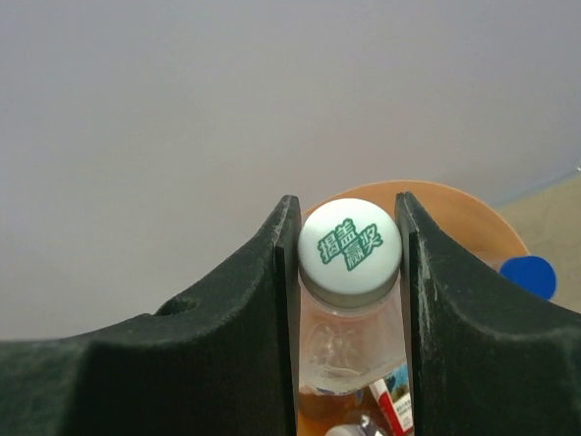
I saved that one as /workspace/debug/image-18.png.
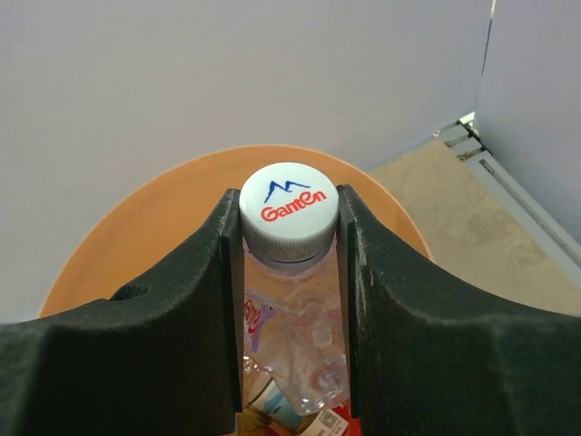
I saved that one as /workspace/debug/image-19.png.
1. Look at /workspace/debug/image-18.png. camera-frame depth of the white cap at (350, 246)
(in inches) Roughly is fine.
Roughly 5 inches.
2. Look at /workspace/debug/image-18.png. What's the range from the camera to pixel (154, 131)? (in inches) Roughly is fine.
The depth is 20 inches.
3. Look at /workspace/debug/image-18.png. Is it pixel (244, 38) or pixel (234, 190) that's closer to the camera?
I'd say pixel (244, 38).
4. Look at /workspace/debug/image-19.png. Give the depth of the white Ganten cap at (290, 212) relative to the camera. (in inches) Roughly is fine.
It's roughly 5 inches from the lens.
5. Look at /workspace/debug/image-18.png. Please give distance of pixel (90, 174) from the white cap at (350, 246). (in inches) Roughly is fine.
19 inches
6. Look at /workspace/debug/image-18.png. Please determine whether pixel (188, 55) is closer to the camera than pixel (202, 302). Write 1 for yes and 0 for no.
0
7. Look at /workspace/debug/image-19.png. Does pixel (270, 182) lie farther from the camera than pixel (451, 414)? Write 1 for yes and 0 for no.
1
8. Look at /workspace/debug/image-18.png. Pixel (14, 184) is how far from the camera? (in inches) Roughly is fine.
It's roughly 21 inches from the lens.
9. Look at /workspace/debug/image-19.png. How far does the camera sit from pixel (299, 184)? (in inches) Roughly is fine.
Looks like 5 inches.
